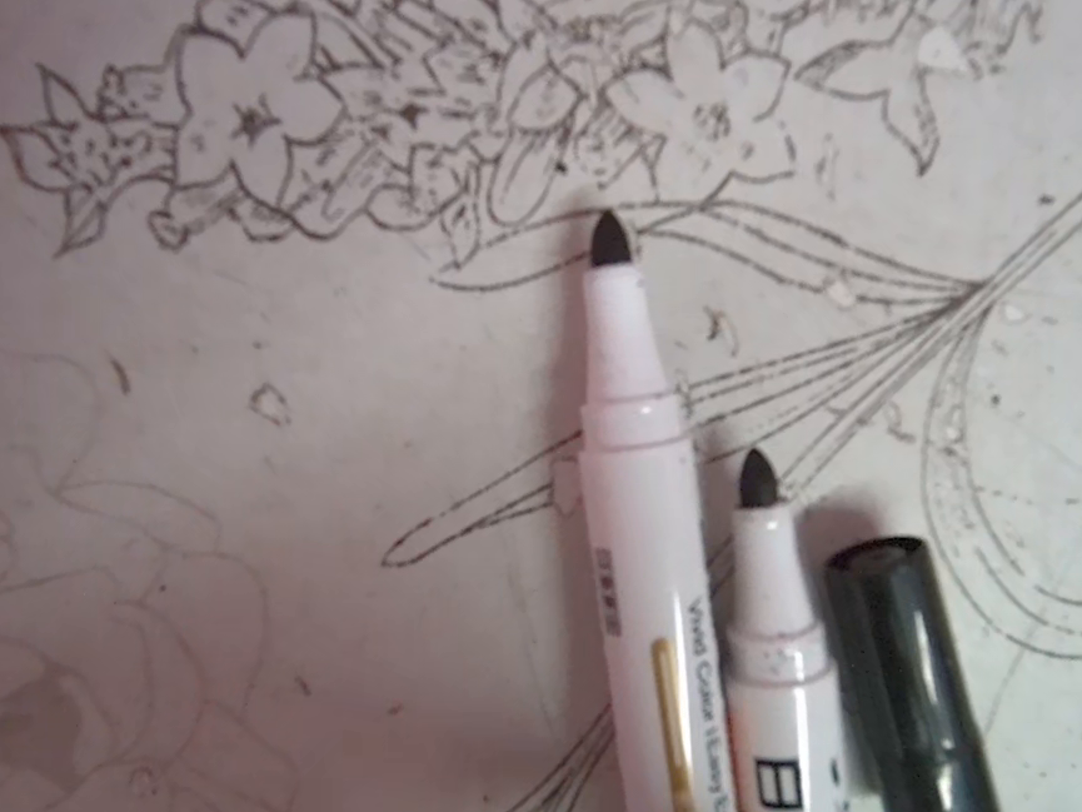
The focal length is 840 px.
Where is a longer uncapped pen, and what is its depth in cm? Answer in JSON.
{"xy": [656, 712], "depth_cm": 9.8}
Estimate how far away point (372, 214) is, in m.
0.100
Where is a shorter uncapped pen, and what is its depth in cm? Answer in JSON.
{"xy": [786, 712], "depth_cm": 10.0}
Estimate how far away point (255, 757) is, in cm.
10.4
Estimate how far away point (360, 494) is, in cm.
10.3
